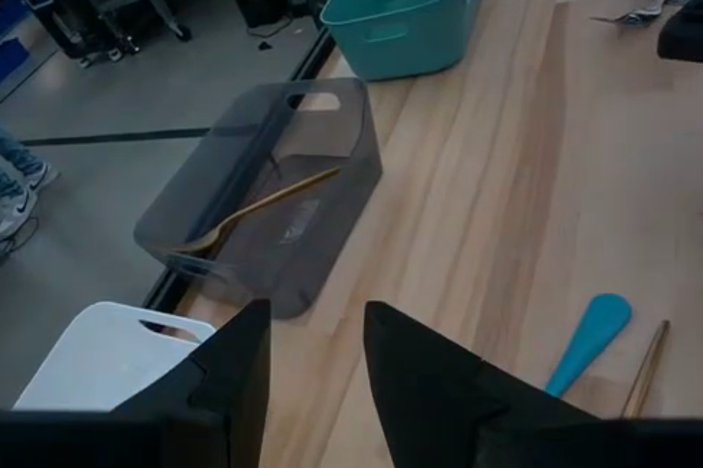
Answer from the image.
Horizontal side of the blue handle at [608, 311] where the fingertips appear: left
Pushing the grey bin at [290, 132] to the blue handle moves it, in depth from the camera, closer
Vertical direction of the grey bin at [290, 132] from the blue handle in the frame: up
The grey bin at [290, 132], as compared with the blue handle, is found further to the left in the image.
